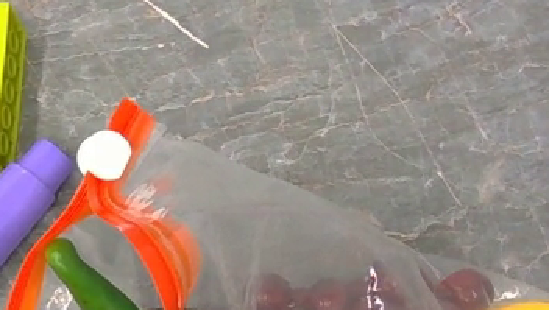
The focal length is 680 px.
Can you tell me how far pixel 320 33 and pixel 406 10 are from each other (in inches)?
2.05

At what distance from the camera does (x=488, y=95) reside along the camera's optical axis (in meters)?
0.403

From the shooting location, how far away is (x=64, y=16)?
41.0 centimetres

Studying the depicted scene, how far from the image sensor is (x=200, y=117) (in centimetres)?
38.8

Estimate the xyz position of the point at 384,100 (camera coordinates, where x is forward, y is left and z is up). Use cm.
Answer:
(39.8, -6.0, 2.9)

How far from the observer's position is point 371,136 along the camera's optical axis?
15.31 inches

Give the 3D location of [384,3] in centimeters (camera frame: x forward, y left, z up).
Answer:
(42.3, -6.2, 8.7)

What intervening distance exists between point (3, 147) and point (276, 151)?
15.0cm

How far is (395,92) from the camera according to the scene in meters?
0.400

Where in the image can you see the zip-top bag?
(272, 236)

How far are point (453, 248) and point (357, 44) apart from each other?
0.425 ft

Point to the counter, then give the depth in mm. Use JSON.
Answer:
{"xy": [490, 10], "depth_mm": 424}

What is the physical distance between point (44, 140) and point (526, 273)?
0.858 ft

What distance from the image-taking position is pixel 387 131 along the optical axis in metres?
0.391

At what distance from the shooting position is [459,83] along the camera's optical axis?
405 mm

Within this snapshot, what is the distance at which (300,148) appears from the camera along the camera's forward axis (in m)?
0.384
